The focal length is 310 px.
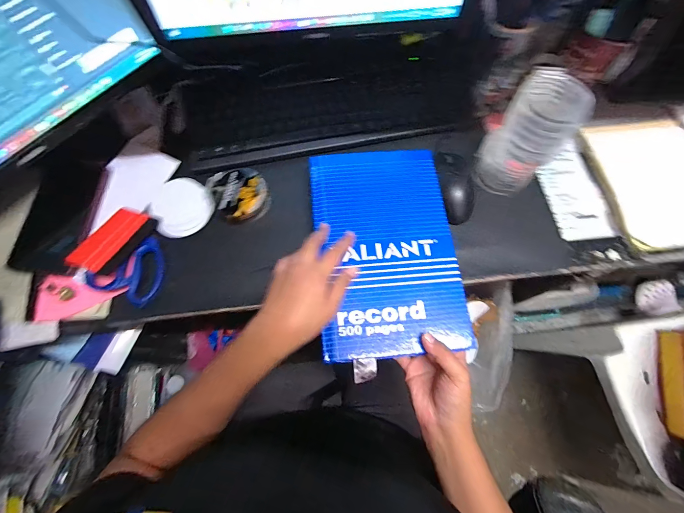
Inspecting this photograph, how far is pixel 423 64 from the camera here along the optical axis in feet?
1.695

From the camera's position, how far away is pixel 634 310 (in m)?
0.968

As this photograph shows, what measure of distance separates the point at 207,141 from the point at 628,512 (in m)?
1.445

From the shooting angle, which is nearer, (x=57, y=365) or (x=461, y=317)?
(x=461, y=317)

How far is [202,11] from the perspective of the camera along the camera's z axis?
0.418m

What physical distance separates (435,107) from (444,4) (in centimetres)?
13.3

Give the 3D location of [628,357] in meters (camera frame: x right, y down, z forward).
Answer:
(0.601, 0.211, 0.649)

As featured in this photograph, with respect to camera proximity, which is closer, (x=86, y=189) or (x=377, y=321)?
(x=377, y=321)

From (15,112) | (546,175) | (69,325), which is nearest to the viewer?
(15,112)

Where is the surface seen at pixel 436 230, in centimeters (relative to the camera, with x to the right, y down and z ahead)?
(12.6, -3.4, 41.2)

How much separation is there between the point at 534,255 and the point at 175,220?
516mm

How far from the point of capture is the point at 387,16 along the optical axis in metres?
0.448

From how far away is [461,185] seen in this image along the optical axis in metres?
0.450

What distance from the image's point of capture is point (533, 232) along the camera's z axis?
0.451m

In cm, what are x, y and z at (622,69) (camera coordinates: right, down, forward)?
(42.7, -28.5, 47.1)

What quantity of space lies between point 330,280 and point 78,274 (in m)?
0.343

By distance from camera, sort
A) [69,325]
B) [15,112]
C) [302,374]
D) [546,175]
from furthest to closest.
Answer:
[302,374], [546,175], [69,325], [15,112]

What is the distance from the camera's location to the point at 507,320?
599 mm

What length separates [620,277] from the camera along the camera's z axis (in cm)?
93.6

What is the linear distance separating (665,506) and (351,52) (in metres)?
1.391

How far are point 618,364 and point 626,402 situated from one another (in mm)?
74

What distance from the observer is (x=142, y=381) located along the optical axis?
2.727 ft
